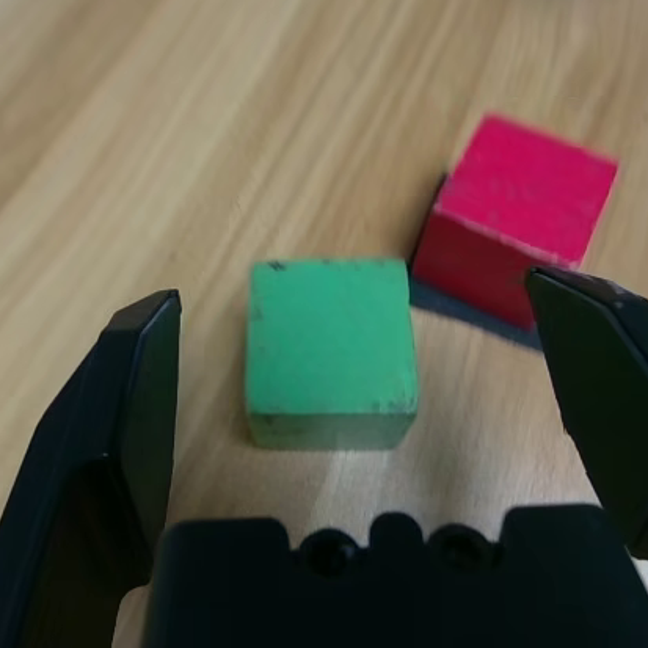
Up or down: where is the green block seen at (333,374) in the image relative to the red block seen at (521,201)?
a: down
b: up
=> a
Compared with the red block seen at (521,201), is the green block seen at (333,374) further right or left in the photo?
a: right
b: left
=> b
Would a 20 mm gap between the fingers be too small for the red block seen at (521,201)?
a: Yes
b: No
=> a
